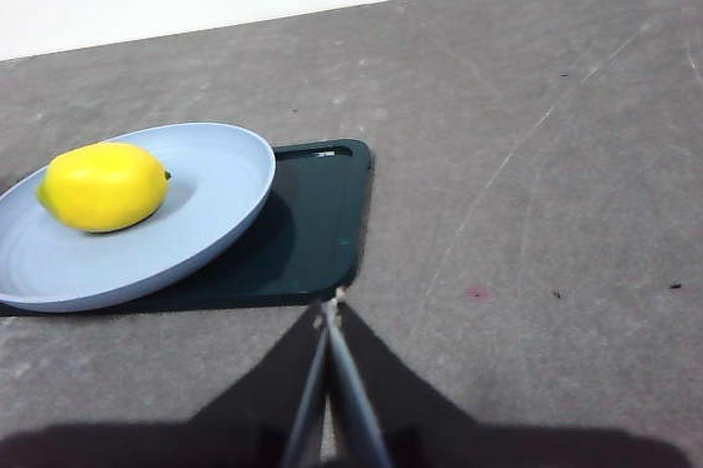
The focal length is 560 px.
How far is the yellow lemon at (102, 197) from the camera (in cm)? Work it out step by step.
Physical size: about 5.7 cm
Edges: (102, 143), (102, 232)
Apparent size = 232 - 143 = 89 px
Depth = focal length * physical size / apparent size = 560 * 5.7 / 89 = 35.9 cm
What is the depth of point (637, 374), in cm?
23.3
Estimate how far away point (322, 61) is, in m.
0.590
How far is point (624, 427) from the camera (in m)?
0.216
